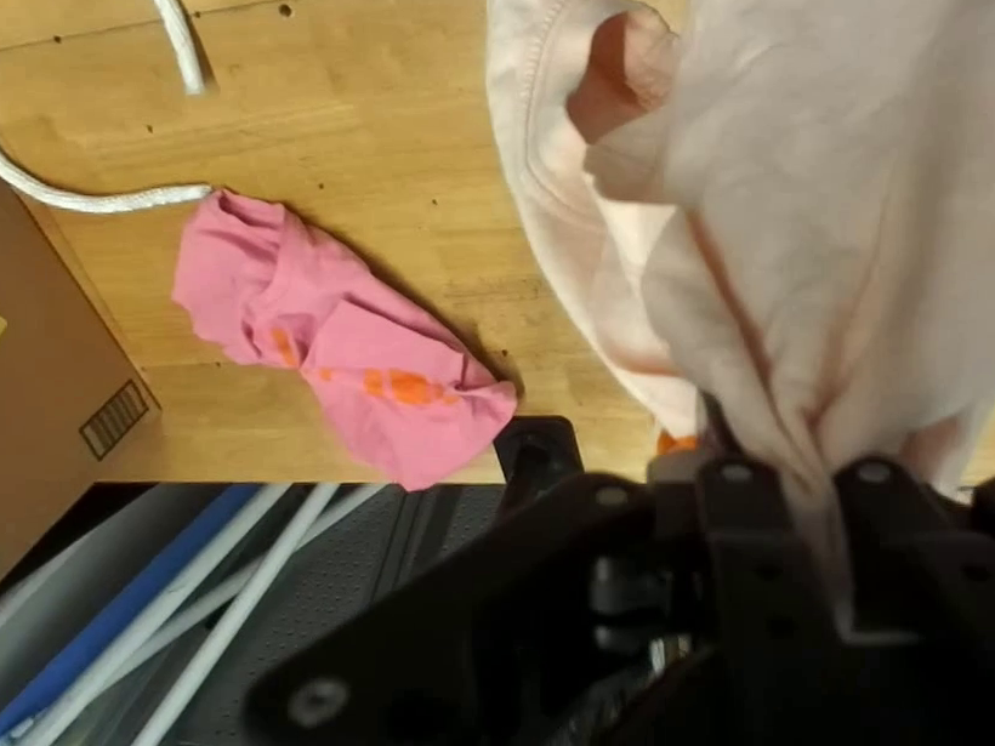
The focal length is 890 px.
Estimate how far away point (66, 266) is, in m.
0.80
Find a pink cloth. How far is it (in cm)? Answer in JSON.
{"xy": [283, 299], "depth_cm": 71.3}
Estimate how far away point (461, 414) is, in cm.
74.8
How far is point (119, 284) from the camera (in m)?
0.80
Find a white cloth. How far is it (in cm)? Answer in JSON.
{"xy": [785, 171], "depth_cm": 17.5}
